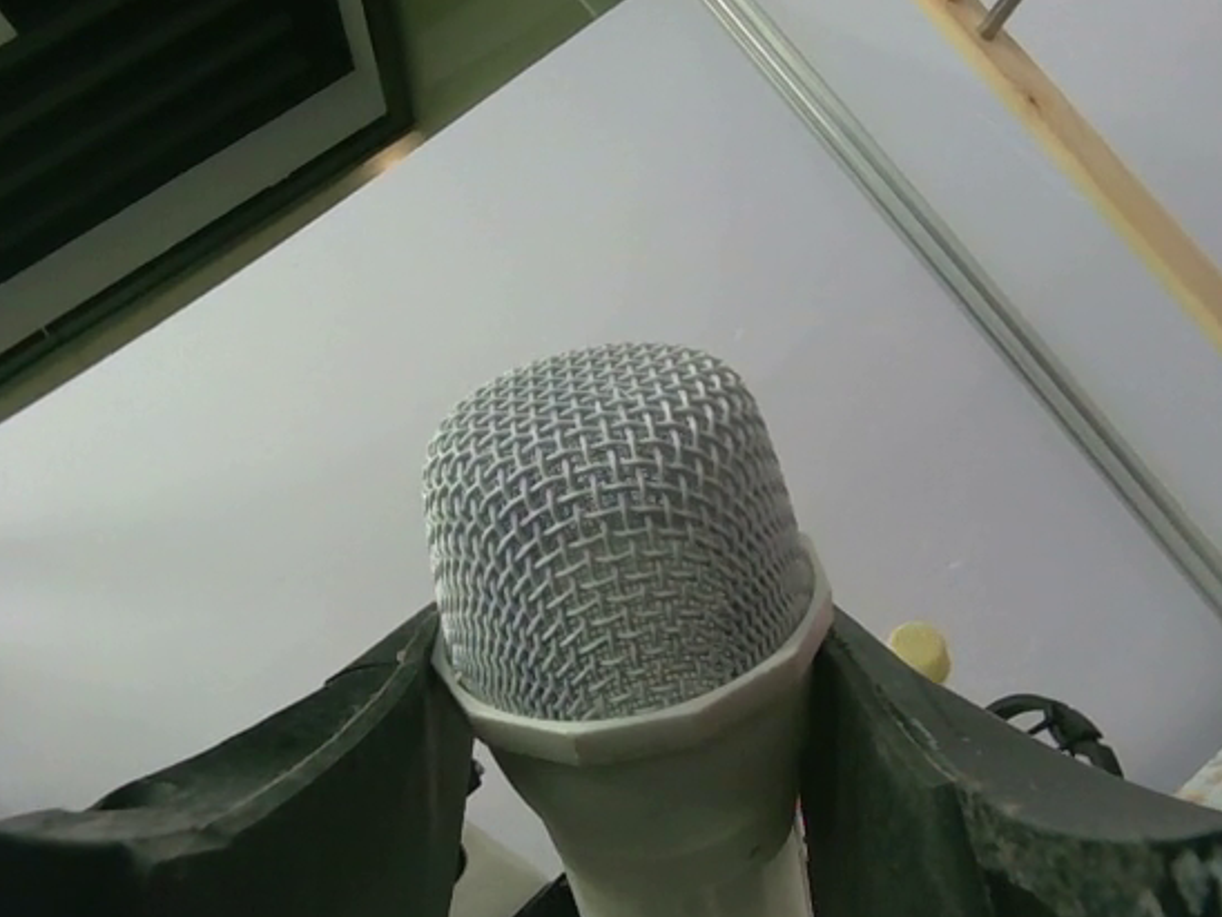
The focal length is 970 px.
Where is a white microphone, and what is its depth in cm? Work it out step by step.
Pixel: (625, 565)
Edges: (458, 701), (807, 676)
Span in the image = sqrt((807 - 458)^2 + (701 - 676)^2) = 350 px
Physical span: about 4.0 cm
Depth = focal length * physical span / span in the image = 970 * 4.0 / 350 = 11.1 cm
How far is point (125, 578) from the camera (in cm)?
85.0
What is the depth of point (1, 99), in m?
2.65
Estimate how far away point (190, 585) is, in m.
0.85
